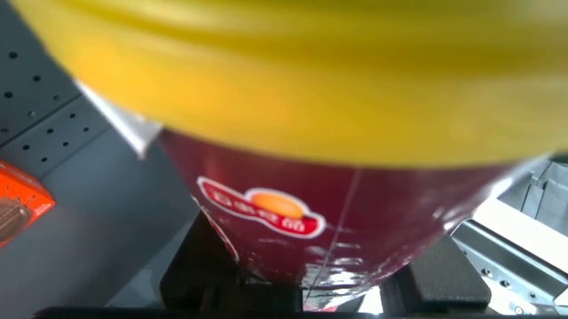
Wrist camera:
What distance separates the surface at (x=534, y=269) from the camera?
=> 39.2 cm.
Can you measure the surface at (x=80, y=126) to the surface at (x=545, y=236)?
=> 60.6 cm.
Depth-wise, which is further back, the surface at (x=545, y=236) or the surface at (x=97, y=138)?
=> The surface at (x=545, y=236).
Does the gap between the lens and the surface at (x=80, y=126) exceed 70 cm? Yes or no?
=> No.
